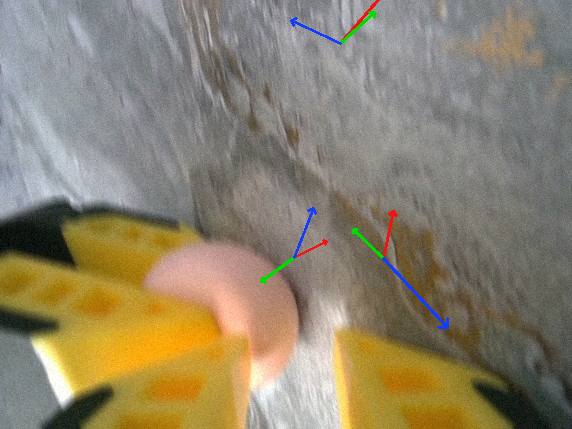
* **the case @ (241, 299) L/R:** Left
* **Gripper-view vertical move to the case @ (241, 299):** Up
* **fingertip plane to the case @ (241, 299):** 0.6 cm
